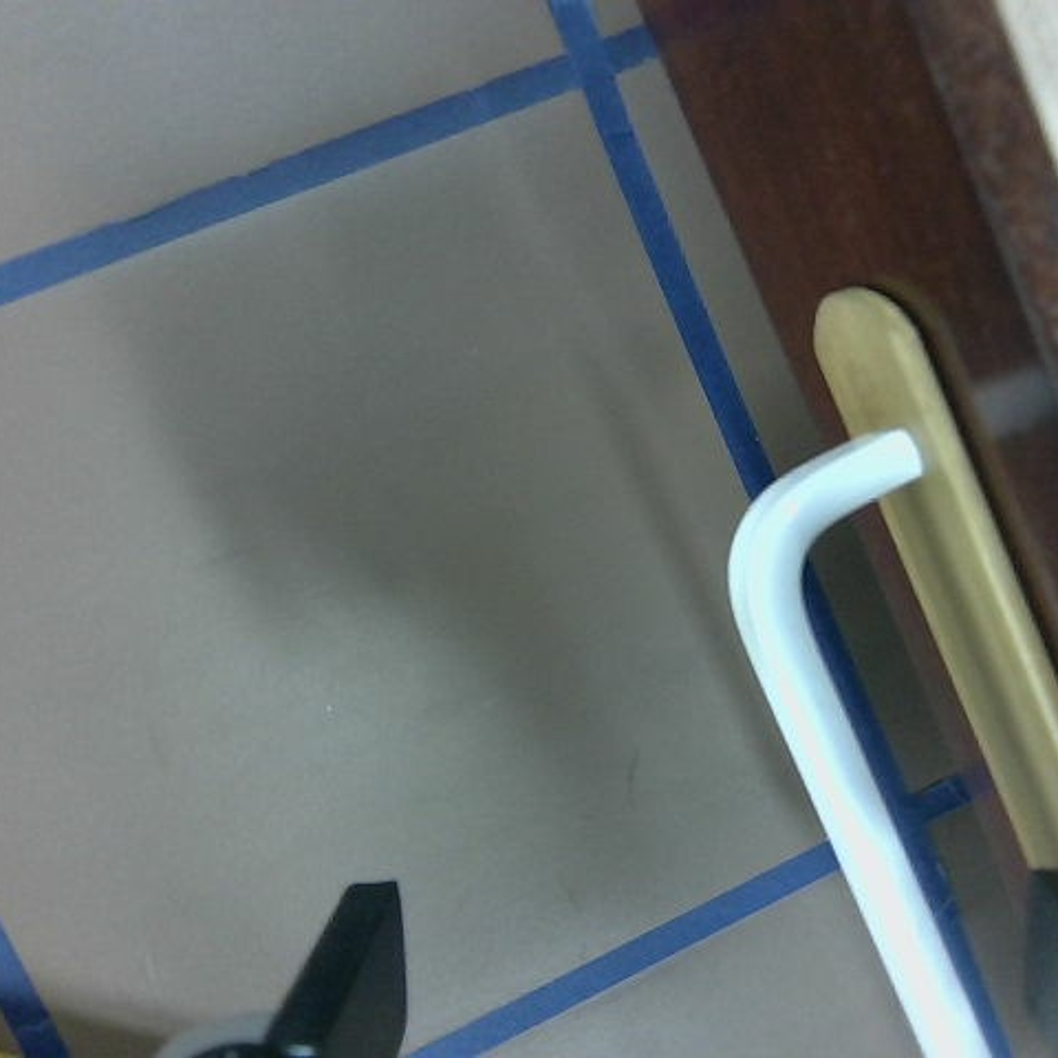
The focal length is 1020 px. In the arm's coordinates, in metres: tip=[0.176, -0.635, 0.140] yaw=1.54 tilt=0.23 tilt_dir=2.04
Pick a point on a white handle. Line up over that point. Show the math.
White handle: pixel (858, 472)
Going straight down, the gripper lands at: (582, 731)
Error right in the picture: about 0.017 m
Error up in the picture: about 0.066 m
Picture right, in the arm's axes = (cos(yaw), sin(yaw)) = (cos(1.54), sin(1.54)) = (0.031, 1.000)
Picture up, in the arm's axes = (-sin(yaw), cos(yaw)) = (-1.000, 0.031)
Move = error right * picture right + error up * picture up = 0.017 * (0.031, 1.000) + 0.066 * (-1.000, 0.031) = (-0.065, 0.019) m
Target = tip + move = (0.176, -0.635) + (-0.065, 0.019) = (0.111, -0.616) m
Distance to move = sqrt((-0.065)^2 + 0.019^2) = 0.068 m
Lined up already (within 0.02 m)? 0.068 >= 0.02, so no
